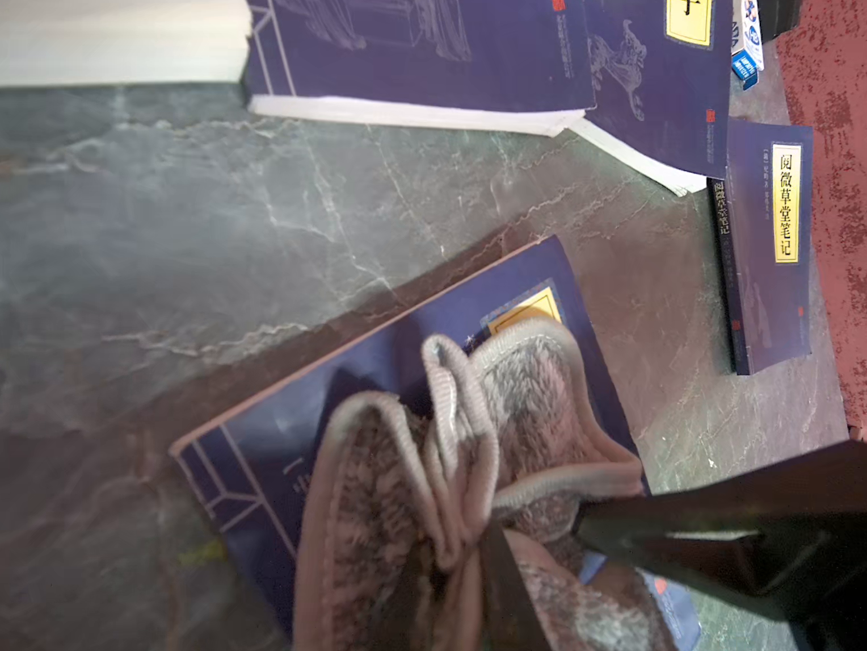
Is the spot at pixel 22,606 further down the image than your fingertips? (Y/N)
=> Y.
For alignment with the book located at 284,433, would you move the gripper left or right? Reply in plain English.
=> To reach the book located at 284,433, the hand has to go left.
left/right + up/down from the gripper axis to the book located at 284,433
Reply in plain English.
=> To line the gripper up with the book located at 284,433 in its own frame, it should move 4.2cm left and 2.4cm up.
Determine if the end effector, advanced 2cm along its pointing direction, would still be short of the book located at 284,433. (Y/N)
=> N
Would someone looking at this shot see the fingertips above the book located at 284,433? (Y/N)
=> N.
